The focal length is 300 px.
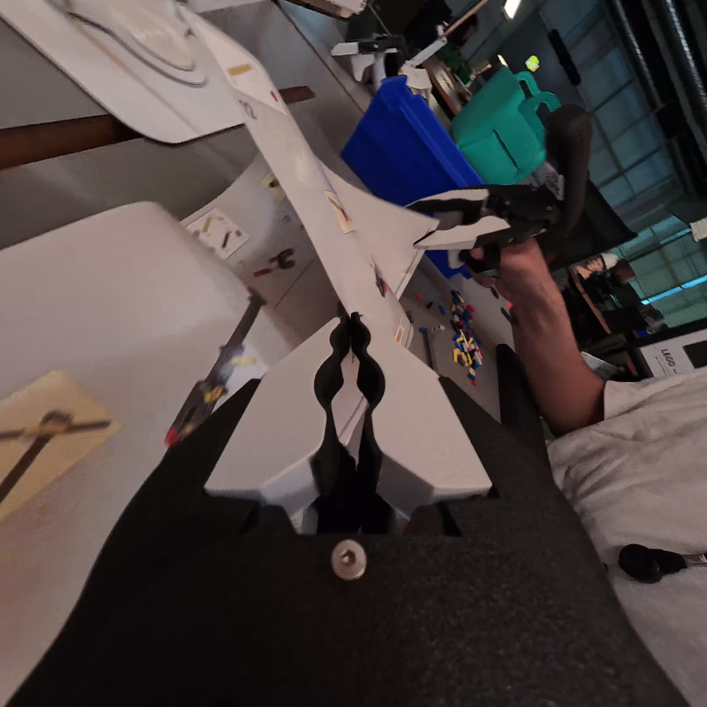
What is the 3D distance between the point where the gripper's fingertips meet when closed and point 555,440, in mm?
472

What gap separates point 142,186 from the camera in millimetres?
205

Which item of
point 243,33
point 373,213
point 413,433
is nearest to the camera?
point 413,433

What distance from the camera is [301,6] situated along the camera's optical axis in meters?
0.607

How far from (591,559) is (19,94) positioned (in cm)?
33.2

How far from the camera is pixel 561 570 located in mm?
52

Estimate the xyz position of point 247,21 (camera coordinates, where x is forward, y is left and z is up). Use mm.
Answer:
(420, 150, 470)

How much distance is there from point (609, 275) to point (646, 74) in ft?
12.908

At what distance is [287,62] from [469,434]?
61.2 cm

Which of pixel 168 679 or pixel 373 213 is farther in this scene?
pixel 373 213

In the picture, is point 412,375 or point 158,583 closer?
point 158,583

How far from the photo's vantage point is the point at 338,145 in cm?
45.4

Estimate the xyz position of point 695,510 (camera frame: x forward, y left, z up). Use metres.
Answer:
(0.297, -0.342, -0.157)

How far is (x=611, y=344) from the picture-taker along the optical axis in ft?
10.915

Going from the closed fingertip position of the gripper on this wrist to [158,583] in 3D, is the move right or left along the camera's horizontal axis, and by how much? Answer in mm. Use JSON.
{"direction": "left", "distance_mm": 31}

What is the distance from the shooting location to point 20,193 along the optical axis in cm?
15.7

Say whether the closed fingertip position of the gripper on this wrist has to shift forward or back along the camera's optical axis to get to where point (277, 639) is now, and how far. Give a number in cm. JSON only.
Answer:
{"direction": "back", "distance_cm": 11.1}

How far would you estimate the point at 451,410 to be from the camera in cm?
8.5

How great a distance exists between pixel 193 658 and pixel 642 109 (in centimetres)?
776.2

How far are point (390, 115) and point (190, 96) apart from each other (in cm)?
23.9

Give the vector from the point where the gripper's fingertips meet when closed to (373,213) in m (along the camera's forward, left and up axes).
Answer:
(0.145, -0.020, 0.126)

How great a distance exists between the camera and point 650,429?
0.370m

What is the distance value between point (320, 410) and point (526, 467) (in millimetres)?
53

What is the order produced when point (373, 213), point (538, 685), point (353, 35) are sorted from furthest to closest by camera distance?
point (353, 35) → point (373, 213) → point (538, 685)

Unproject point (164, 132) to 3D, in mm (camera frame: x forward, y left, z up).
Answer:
(234, 149, 174)

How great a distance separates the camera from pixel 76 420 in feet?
0.431
